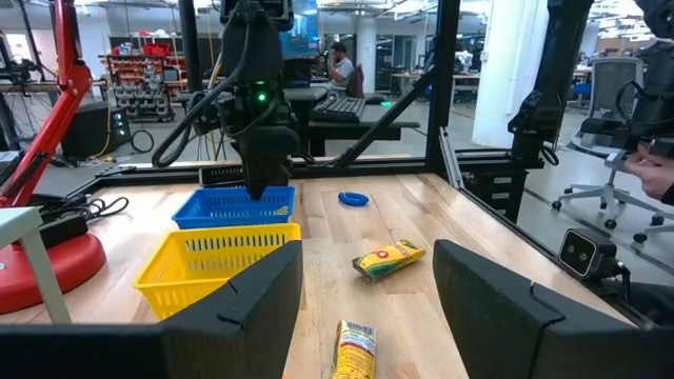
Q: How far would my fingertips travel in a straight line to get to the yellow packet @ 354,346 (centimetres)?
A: Approx. 19.5cm
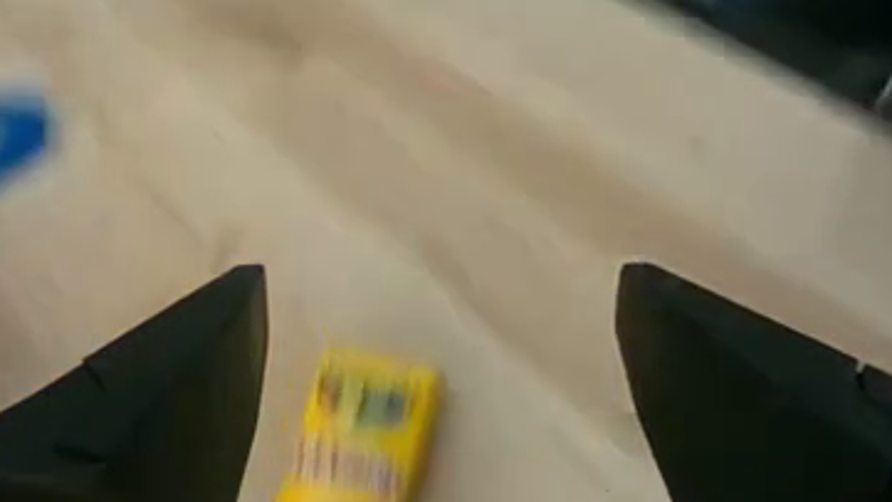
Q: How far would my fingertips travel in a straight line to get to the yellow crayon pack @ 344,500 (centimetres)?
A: Approx. 11.8cm
